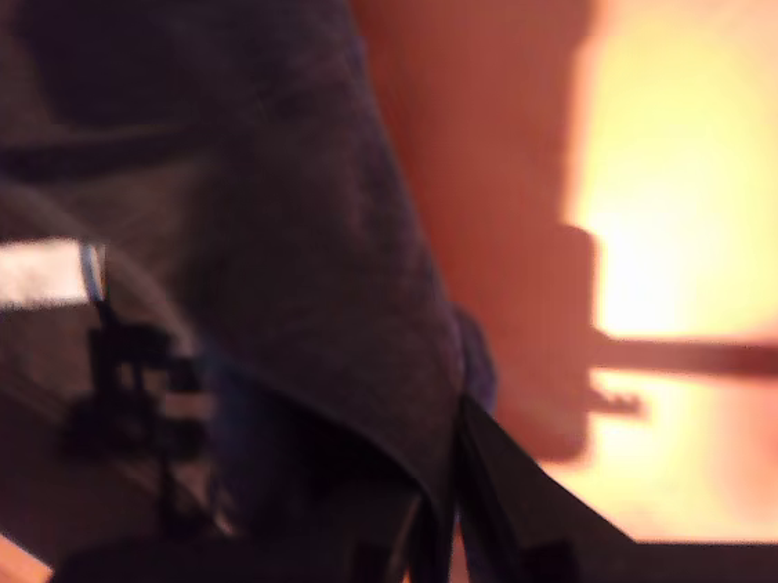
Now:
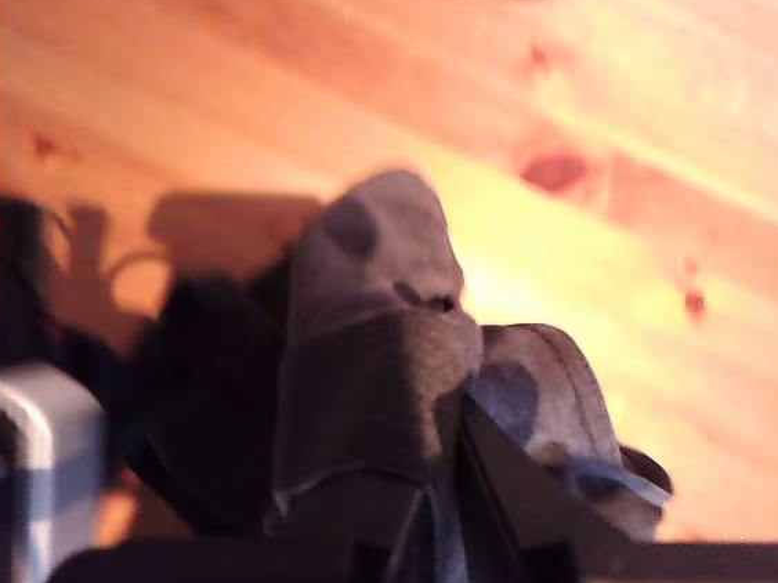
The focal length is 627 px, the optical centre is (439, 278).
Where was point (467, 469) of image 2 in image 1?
on the gripper
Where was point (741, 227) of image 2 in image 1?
out of view
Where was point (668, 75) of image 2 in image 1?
out of view
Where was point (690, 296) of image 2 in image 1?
out of view
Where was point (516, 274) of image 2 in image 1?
out of view
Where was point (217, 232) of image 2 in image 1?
out of view
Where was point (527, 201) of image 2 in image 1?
out of view
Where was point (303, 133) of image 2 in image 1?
out of view
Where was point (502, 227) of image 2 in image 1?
out of view
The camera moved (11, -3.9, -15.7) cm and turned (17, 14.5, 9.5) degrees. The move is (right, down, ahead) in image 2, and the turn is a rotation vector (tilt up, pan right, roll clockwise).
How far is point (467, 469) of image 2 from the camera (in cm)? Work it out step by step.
In image 1: it moves with the camera, so can't triangulate
Estimated depth ~ 10.5 cm
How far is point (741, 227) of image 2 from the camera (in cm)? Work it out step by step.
In image 1: out of view, so can't triangulate
Estimated depth ~ 38.2 cm
